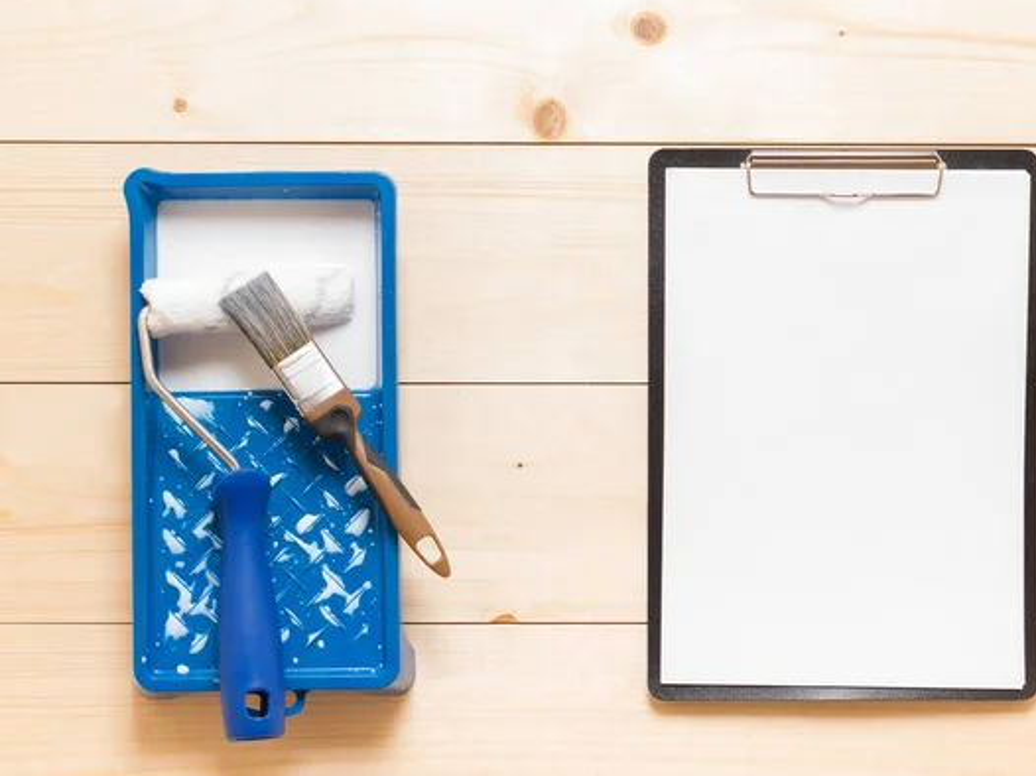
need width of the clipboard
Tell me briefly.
Edge to edge, the clipboard spans 22.6 cm.
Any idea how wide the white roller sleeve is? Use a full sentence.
The width across the white roller sleeve works out to 3.2 cm.
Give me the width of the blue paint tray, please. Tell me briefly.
The blue paint tray is approximately 14.7 cm in width.
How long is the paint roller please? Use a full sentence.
The longest visible dimension of the paint roller is 25.2 cm.
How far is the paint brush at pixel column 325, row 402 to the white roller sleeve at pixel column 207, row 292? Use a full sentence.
distance from the paint brush at pixel column 325, row 402 to the white roller sleeve at pixel column 207, row 292 is roughly 9.0 cm
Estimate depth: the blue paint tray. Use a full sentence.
From where the picture was taken, the blue paint tray is about 87.9 cm away.
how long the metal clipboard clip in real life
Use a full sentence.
The real-world length of the metal clipboard clip comes to approximately 11.6 cm.
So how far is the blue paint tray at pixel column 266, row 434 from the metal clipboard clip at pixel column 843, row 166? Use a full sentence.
Between the blue paint tray at pixel column 266, row 434 and the metal clipboard clip at pixel column 843, row 166, the distance is 36.5 cm.
